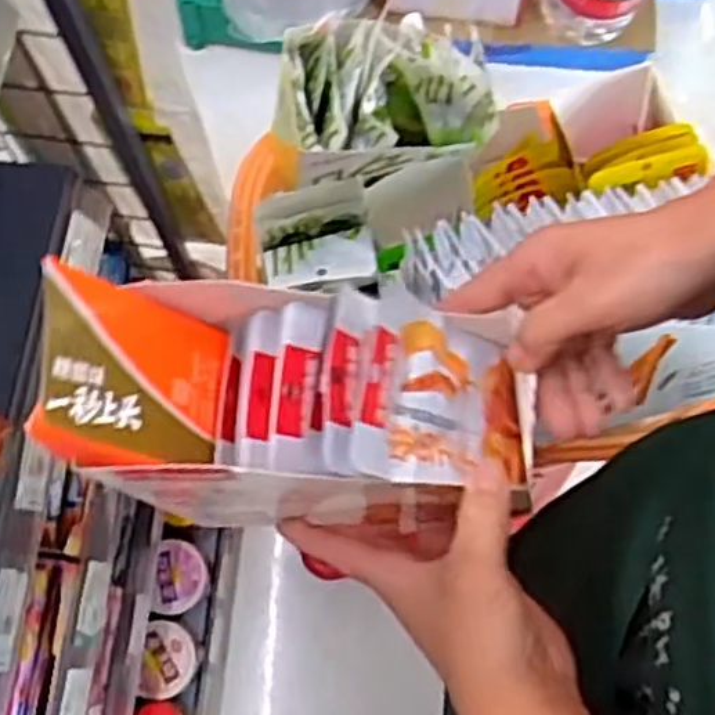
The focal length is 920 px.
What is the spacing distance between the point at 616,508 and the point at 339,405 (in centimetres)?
21.0

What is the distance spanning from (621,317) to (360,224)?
0.379m

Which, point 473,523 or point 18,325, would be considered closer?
point 473,523

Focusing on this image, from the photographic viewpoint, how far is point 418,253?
64.1 cm

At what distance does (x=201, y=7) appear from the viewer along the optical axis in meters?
1.510

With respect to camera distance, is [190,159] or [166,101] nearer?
[166,101]

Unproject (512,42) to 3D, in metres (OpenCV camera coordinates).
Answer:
(0.269, -0.547, 1.564)

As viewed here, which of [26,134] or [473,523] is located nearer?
[473,523]

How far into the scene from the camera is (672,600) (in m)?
0.383

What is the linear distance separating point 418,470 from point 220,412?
0.096 m

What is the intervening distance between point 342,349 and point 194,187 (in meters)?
0.390

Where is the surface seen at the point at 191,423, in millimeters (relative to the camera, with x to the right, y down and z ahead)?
(-74, 29, 411)

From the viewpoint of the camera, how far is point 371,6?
149.1 centimetres

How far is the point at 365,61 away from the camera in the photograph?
0.633 meters

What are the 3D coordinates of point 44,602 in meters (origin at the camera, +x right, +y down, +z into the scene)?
(-0.255, 0.198, 0.753)

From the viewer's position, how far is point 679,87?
1.658 meters

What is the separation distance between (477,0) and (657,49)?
390 mm

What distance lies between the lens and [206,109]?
161.3 centimetres

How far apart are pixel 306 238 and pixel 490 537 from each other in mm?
416

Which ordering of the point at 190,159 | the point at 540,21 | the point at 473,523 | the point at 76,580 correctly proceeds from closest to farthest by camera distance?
the point at 473,523
the point at 190,159
the point at 76,580
the point at 540,21

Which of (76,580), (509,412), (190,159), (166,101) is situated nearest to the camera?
(509,412)

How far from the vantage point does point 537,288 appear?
417mm

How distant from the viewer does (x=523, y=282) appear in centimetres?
41.9
